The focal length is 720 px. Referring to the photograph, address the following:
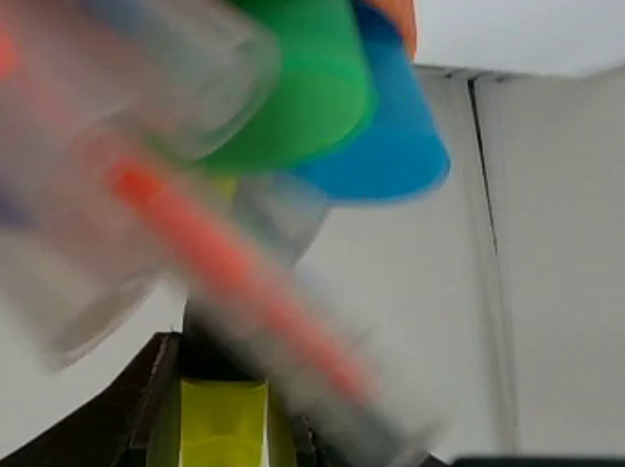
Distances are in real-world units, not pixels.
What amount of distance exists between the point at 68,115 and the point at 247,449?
7.3 centimetres

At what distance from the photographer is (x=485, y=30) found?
0.439 meters

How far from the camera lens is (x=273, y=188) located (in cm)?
9.9

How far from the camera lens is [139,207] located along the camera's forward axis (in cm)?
7.1

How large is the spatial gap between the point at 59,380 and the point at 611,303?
0.421m

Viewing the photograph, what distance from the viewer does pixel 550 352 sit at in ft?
2.089

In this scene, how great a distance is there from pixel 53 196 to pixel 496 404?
660mm

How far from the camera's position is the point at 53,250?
7.4cm

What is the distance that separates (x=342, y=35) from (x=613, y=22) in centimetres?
41.8

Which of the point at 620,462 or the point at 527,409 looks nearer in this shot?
the point at 620,462

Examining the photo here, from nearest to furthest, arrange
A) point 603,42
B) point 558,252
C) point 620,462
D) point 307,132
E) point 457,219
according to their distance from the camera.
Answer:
1. point 620,462
2. point 307,132
3. point 603,42
4. point 558,252
5. point 457,219

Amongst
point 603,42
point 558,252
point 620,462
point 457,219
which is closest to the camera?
point 620,462

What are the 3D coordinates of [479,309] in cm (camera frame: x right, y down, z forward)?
(15.1, 7.0, 68.4)

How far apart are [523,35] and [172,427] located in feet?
1.363

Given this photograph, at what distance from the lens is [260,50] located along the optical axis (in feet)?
0.252

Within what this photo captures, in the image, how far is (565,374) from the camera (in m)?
0.626

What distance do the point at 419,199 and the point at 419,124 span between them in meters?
0.563

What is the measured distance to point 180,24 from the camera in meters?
0.071

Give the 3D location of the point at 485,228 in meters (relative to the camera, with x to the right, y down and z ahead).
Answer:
(0.155, -0.004, 0.684)

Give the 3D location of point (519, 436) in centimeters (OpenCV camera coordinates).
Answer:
(18.2, 18.2, 66.6)

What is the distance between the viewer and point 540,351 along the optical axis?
0.645 metres

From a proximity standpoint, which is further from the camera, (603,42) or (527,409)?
(527,409)

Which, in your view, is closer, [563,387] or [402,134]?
[402,134]
